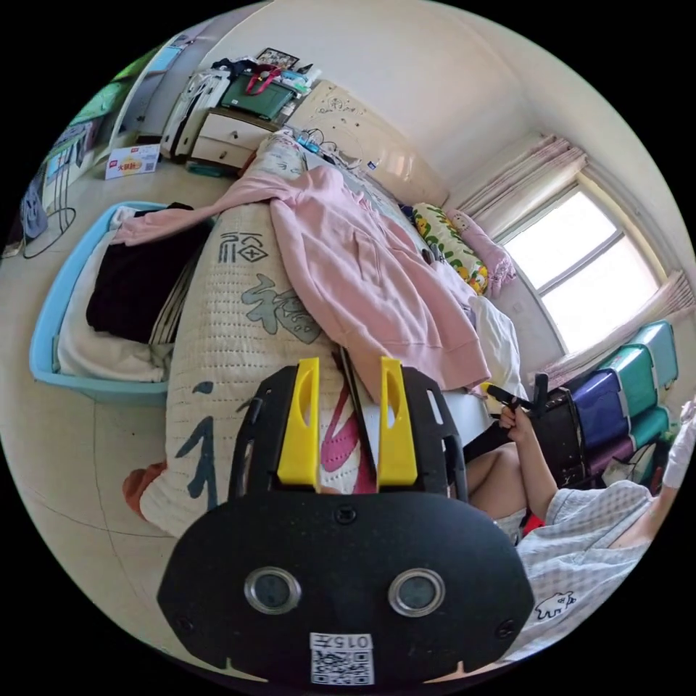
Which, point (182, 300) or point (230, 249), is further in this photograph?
point (182, 300)

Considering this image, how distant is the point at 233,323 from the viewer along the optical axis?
0.571 feet

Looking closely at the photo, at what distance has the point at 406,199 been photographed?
2.04 m

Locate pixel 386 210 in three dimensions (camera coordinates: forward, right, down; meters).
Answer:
(1.177, 0.236, -0.983)

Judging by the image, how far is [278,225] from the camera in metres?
0.26

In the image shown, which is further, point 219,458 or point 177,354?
point 177,354

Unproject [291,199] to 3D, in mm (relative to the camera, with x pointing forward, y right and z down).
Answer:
(310, -117, -295)

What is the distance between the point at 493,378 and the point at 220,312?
702mm

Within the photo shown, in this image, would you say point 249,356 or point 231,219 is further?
point 231,219

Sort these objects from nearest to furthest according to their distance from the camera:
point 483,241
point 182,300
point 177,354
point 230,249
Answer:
point 177,354
point 230,249
point 182,300
point 483,241

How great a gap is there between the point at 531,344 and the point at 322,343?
210.6cm

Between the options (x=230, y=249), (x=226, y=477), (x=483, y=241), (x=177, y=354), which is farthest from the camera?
(x=483, y=241)

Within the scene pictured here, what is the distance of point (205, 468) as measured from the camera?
112 mm

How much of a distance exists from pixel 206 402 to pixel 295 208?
1.183 ft

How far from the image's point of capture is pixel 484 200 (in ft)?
5.24

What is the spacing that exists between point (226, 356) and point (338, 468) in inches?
5.32

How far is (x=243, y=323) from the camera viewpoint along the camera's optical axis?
179 millimetres

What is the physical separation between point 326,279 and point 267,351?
0.372 ft

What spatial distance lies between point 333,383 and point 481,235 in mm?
2052

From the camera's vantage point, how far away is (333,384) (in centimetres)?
19.3

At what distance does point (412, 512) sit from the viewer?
0.147 ft

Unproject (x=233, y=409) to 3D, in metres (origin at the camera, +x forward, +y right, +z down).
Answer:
(0.138, -0.091, 0.042)

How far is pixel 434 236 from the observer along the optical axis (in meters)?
1.51
